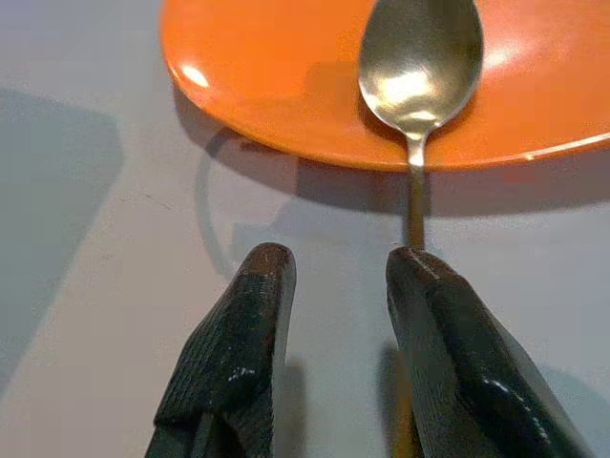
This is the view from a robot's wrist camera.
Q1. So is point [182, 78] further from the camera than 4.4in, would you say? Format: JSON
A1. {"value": true}

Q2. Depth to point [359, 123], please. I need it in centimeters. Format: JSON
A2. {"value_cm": 13.3}

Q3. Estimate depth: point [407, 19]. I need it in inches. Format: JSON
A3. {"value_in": 5.0}

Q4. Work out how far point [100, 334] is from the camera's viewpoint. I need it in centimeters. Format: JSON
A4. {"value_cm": 15.7}

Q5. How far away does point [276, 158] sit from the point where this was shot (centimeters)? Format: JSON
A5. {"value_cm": 15.1}

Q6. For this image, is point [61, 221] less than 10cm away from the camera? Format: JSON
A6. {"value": false}

